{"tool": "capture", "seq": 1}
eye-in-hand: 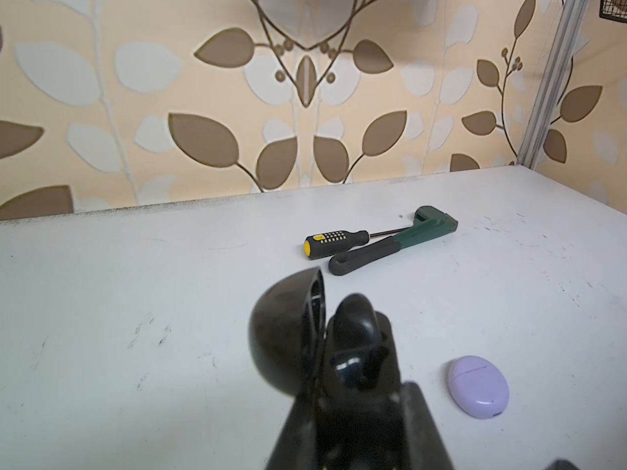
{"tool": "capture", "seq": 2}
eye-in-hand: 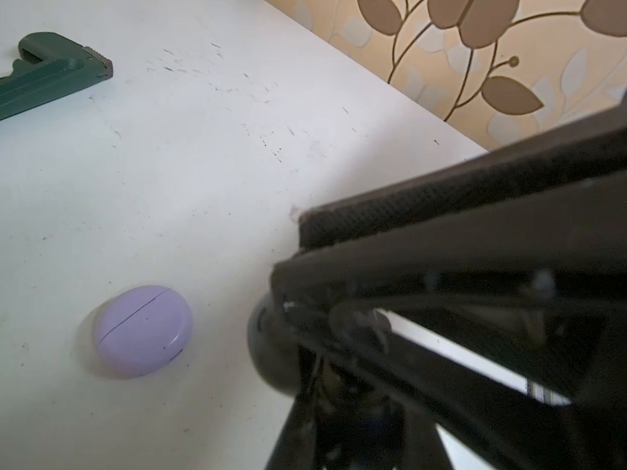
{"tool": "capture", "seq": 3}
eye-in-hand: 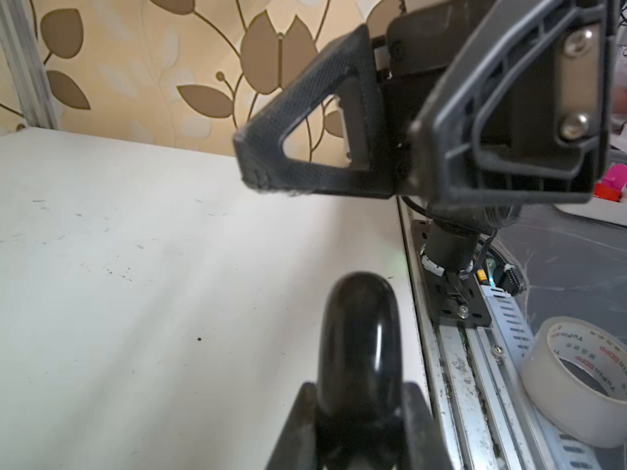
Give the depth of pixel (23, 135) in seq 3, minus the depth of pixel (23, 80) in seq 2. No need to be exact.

364 mm

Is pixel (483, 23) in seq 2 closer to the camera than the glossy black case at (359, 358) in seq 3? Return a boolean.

false

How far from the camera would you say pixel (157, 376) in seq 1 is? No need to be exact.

307 mm

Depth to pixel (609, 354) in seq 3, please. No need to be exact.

292 mm

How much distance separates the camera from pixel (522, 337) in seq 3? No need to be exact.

348 mm

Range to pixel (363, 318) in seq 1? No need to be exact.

95 mm

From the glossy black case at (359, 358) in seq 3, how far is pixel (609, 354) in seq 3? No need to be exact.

356 mm

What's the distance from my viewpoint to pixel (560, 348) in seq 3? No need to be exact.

316 mm

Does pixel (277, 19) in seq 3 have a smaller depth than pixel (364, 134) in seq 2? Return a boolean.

false

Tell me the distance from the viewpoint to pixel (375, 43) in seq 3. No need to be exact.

132 mm

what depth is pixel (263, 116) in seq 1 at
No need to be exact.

569 mm

